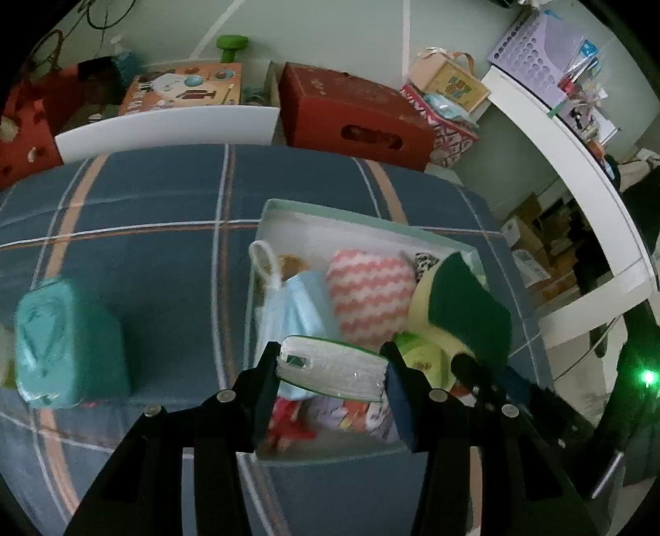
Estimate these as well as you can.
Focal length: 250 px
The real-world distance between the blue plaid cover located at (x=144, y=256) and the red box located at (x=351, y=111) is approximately 42.0 centimeters.
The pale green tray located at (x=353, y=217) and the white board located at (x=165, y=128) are 31.8 centimeters apart.
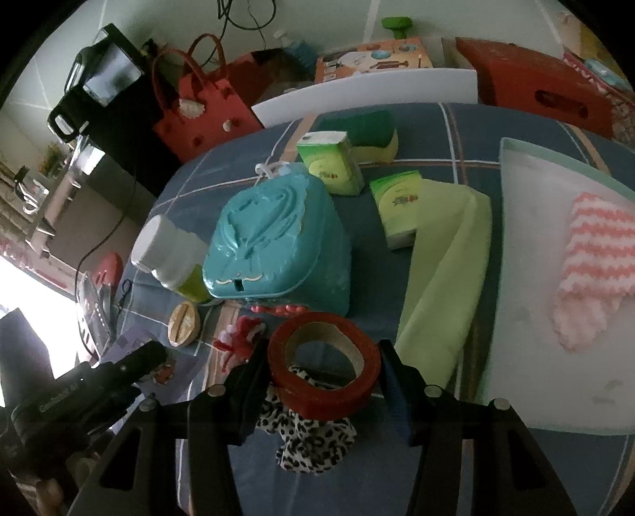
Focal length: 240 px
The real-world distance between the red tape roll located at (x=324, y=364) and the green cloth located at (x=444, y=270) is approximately 10.8 centimeters.
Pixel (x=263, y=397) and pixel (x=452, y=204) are 17.3 centimeters apart.
